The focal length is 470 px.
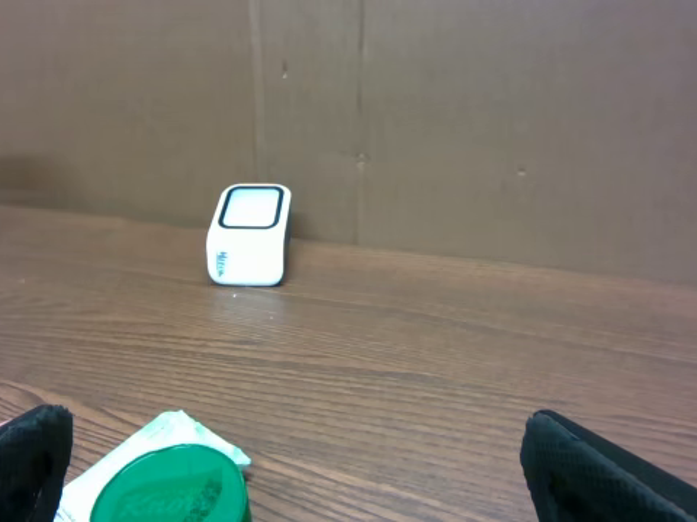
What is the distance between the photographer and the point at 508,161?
56.7 centimetres

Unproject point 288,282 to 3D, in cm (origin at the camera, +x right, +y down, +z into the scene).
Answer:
(-7.3, 2.5, 55.7)

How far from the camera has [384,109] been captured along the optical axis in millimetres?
580

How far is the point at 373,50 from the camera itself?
0.554 metres

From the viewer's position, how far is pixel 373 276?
1.885 feet

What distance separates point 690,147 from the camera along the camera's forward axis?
0.515 metres

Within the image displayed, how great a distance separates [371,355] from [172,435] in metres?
0.191

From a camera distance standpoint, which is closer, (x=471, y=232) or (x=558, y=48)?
(x=558, y=48)

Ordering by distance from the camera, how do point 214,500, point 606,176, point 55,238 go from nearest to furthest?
1. point 214,500
2. point 606,176
3. point 55,238

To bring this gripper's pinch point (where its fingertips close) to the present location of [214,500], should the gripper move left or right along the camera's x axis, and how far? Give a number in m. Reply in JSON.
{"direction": "left", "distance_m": 0.047}

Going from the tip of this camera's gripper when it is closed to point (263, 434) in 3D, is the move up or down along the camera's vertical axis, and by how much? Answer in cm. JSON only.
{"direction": "down", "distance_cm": 9.2}

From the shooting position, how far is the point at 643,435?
35.5 centimetres

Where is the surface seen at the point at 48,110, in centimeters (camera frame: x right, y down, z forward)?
(-49.5, -24.8, 72.4)

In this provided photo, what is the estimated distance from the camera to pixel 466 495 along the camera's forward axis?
0.991 ft

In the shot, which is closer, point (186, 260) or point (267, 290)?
point (267, 290)

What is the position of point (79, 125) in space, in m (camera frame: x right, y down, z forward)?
(-0.438, -0.221, 0.719)

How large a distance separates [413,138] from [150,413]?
1.394 ft

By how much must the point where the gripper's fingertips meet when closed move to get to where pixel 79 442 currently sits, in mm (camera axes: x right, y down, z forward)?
(-184, 97, 225)

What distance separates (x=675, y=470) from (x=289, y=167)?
50.7cm

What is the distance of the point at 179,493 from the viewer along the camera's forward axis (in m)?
0.199

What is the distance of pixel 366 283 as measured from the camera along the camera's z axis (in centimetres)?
55.8

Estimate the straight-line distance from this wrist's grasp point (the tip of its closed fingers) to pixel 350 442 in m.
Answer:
0.259

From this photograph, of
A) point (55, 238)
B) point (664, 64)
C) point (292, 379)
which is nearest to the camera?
point (292, 379)

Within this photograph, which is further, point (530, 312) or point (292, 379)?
point (530, 312)

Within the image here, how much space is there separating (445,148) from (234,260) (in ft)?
0.932

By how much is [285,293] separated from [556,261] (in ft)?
1.094

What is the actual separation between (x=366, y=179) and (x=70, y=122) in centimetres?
50.0
